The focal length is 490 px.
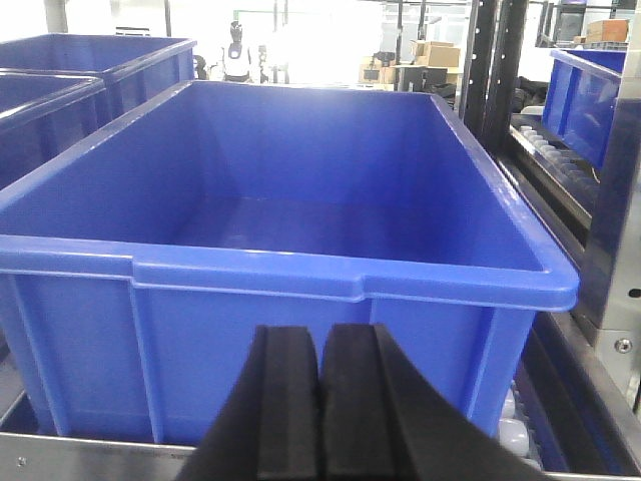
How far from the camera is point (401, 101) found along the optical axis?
67.2 cm

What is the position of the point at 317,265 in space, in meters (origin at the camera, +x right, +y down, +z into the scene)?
(-0.001, 0.024, 0.281)

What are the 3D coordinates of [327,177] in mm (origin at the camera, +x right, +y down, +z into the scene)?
(10, -66, 718)

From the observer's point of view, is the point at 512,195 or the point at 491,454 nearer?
the point at 491,454

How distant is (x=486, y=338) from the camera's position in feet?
0.941

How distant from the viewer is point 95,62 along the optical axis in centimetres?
107.6

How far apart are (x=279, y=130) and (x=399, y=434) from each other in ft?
2.124

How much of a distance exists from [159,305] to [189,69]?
85.9 cm

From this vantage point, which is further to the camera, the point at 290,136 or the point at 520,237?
the point at 290,136

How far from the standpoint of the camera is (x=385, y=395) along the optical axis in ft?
0.283

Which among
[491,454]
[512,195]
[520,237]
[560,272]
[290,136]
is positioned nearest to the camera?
[491,454]

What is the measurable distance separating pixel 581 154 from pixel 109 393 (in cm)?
91.7

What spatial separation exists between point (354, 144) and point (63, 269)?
481 millimetres

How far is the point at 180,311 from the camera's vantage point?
11.37 inches

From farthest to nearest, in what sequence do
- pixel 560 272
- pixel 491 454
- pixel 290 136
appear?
pixel 290 136
pixel 560 272
pixel 491 454

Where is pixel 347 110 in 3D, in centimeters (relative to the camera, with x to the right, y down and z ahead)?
(3.7, -15.5, 68.1)

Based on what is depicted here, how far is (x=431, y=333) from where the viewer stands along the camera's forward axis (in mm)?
293

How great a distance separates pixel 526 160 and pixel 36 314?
0.852 metres

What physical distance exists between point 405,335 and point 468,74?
0.818 meters

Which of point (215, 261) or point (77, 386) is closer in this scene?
point (215, 261)

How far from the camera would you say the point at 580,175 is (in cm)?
86.7

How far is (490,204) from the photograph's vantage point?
379mm

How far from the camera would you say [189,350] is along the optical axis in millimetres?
302
